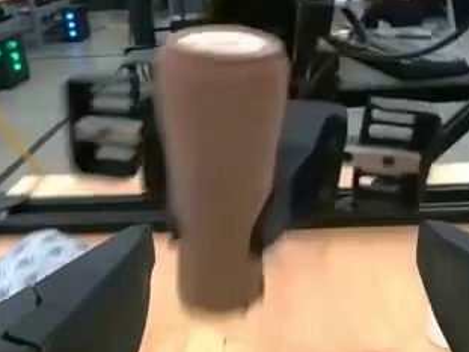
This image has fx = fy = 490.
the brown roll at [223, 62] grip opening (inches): 1.4
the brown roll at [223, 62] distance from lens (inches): 5.6
